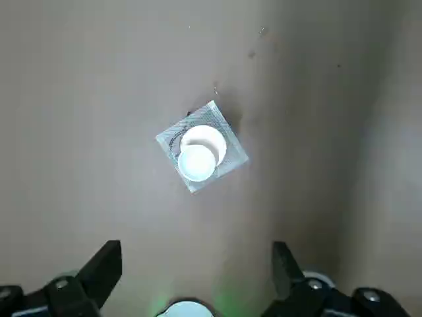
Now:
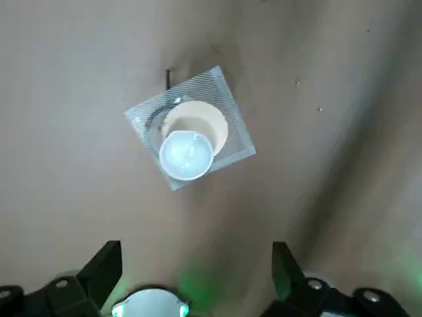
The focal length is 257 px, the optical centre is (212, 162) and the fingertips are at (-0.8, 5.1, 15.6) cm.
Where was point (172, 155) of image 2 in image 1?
[187, 162]
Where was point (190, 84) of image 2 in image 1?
[196, 114]
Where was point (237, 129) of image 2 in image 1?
[232, 143]
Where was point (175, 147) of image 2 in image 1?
[188, 157]
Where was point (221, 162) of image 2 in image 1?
[223, 169]
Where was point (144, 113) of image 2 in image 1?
[168, 137]
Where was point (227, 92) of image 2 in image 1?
[221, 117]
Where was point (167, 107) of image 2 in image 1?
[183, 132]
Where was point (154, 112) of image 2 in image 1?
[175, 135]
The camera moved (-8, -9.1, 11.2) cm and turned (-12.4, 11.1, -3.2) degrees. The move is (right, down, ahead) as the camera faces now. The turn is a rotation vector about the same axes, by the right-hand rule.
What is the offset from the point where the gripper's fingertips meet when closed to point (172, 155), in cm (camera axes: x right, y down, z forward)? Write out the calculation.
Same point in image 1: (187, 162)
Lens distortion: small
Corrected for the turn = (187, 162) rotated by (12.4, -11.1, 3.2) degrees = (135, 101)
Shift in y = 101 - 155 = -54 px
Pixels from centre = 101 - 162 = -61 px
Depth = (focal length × move down - pixels from centre × move ahead) / shift = (257 × (-9.1) - (-61) × 11.2) / (-54) = (-2338.7 - (-683.2)) / (-54) = -1655.5 / (-54) = 30.7 cm
Right of the camera = (x - centre x) × depth / focal length = (172 - 212) × 30.7 / 257 = -4.8 cm
Down from the camera = (y - centre y) × depth / focal length = (155 - 162) × 30.7 / 257 = -0.8 cm
Offset = (right, down, depth) - fingertips = (-4.8, -0.8, 30.7) - (-0.8, 5.1, 15.6) = (-4.0, -5.9, 15.1) cm
Between the fingers? no
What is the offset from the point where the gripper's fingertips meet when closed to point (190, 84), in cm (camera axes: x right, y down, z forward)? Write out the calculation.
Same point in image 1: (196, 114)
Lens distortion: small
Corrected for the turn = (196, 114) rotated by (12.4, -11.1, 3.2) degrees = (146, 48)
Shift in x = 146 - 190 = -44 px
Pixels from centre = 146 - 212 = -66 px
Depth = (focal length × move right - pixels from centre × move ahead) / shift = (257 × (-8) - (-66) × 11.2) / (-44) = (-2056 - (-739.2)) / (-44) = -1316.8 / (-44) = 29.9 cm
Right of the camera = (x - centre x) × depth / focal length = (190 - 212) × 29.9 / 257 = -2.6 cm
Down from the camera = (y - centre y) × depth / focal length = (84 - 162) × 29.9 / 257 = -9.1 cm
Offset = (right, down, depth) - fingertips = (-2.6, -9.1, 29.9) - (-0.8, 5.1, 15.6) = (-1.8, -14.2, 14.3) cm
Between the fingers? no
